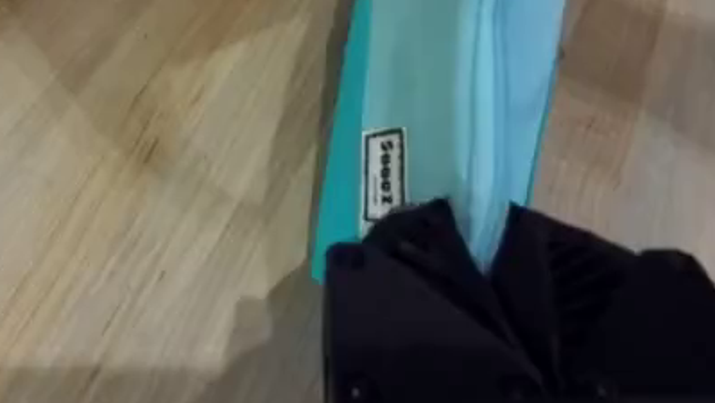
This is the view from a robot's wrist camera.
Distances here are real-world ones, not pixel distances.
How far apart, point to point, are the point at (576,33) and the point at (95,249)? ~259 millimetres
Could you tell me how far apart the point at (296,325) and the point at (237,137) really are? ~80 millimetres
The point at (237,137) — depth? ~265 millimetres
